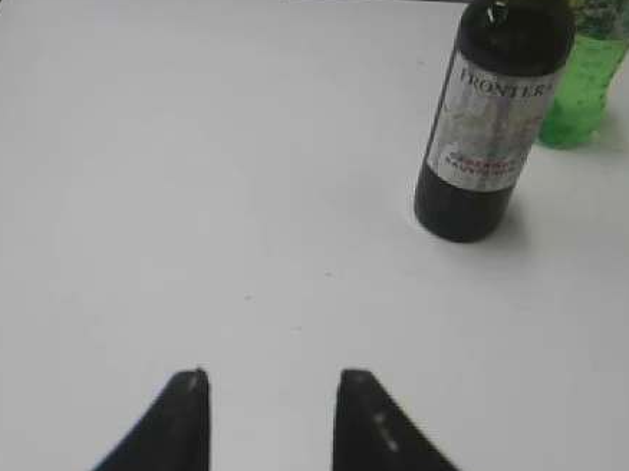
Advance the TCP 10 centimetres along its approach direction: would it remain short of the wine bottle at pixel (516, 33)?

yep

How should I move, left or right, to get my gripper in line with the wine bottle at pixel (516, 33)?

To grasp the wine bottle at pixel (516, 33), the jaws have to slide right.

Report the wine bottle at pixel (516, 33)'s offset above or below the gripper's aim line in the gripper's frame. (in centimetres)

Relative to where the jaws point in the wrist view, the wine bottle at pixel (516, 33) is 4.3 centimetres up.

